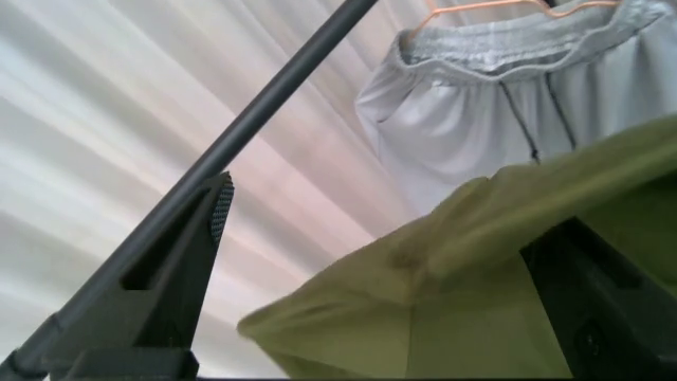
If you measured from the camera, would point x=116, y=105 or point x=214, y=341 be closer? Tell me briefly.
Point x=116, y=105, I think.

If you measured from the camera, would point x=329, y=228 or point x=392, y=87 be closer? Tell me briefly.
Point x=392, y=87, I think.

If you measured from the camera, would point x=319, y=83 or point x=302, y=272 be closer? Tell me briefly.
Point x=319, y=83, I think.

How far does the camera sit from point x=397, y=16, in mm? Tell me briefly.
About 1123 millimeters from the camera.

